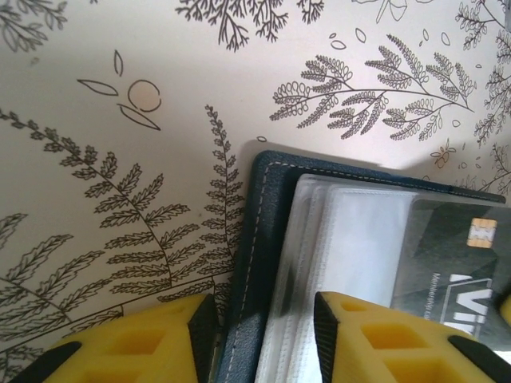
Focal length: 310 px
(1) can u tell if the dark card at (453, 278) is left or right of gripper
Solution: Right for the dark card at (453, 278).
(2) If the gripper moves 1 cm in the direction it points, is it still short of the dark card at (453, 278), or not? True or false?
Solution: true
